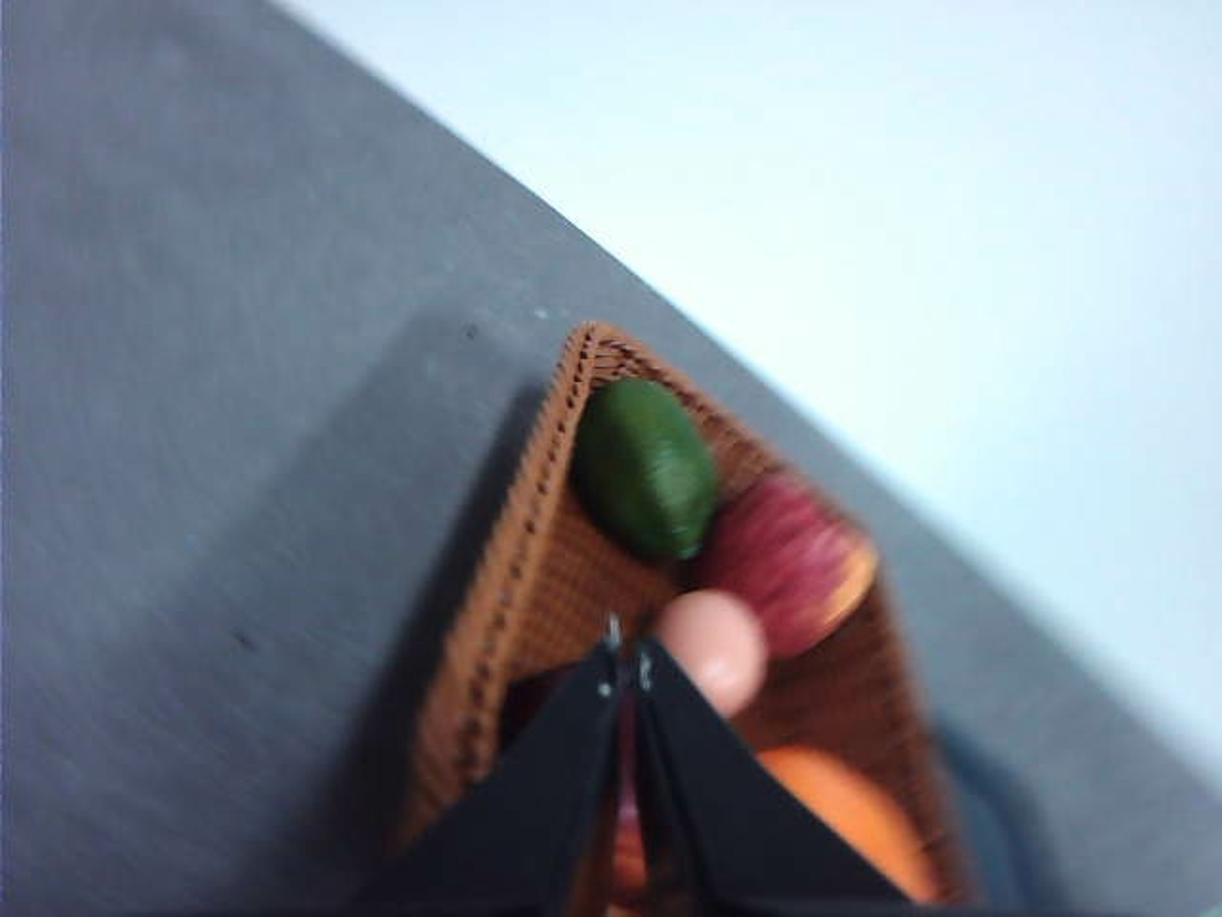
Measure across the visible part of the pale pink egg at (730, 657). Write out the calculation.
Real size: about 4.4 cm
Opposite edges: (680, 597), (758, 691)
Apparent size = sqrt((758 - 680)^2 + (691 - 597)^2) = 122 px
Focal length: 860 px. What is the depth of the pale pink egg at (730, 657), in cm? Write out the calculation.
Depth = focal length * real size / apparent size = 860 * 4.4 / 122 = 31.0 cm
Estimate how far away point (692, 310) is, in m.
0.74
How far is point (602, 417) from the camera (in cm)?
37.3
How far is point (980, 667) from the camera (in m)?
0.57
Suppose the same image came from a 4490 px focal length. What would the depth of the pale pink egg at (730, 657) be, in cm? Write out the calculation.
Depth = focal length * real size / apparent size = 4490 * 4.4 / 122 = 161.9 cm
